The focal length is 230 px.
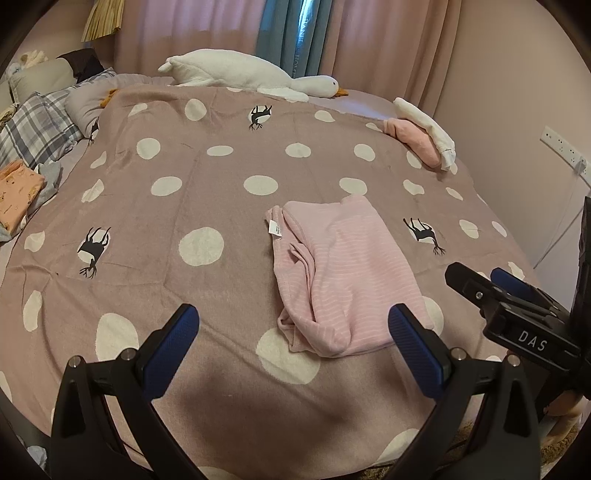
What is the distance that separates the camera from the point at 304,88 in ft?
2.834

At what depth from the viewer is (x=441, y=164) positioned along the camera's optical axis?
0.601 m

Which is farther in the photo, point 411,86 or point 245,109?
point 411,86

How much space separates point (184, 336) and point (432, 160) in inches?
30.68

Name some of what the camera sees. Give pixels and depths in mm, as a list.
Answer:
- pink garment (344, 273): 279 mm

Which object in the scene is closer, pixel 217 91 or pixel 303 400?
pixel 303 400

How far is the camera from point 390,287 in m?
0.258

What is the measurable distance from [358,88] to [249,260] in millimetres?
1420

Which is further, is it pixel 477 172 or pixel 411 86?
pixel 411 86

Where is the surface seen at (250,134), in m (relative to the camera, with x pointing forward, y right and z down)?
(0.568, -0.129, -0.293)

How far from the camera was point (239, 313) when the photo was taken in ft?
0.771

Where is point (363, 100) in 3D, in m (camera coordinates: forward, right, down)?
(1.014, 0.357, -0.758)

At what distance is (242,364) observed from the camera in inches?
7.62

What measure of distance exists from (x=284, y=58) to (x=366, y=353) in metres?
1.454

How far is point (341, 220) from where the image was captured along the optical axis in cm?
33.3

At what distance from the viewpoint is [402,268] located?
0.272m

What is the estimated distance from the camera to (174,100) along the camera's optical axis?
48.9 cm

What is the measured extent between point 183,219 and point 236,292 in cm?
16.4
